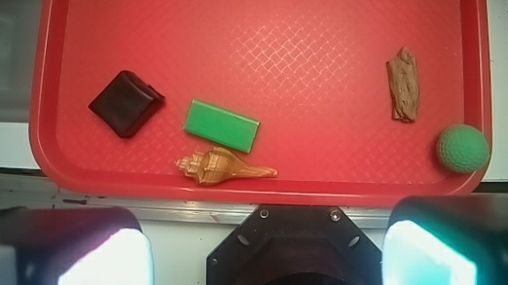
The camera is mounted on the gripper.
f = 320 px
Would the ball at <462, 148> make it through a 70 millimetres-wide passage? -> yes
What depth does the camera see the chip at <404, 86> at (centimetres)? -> Its depth is about 29.2 centimetres.
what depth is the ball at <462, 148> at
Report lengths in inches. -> 10.4 inches from the camera.
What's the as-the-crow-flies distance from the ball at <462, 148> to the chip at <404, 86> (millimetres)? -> Just about 72 millimetres.
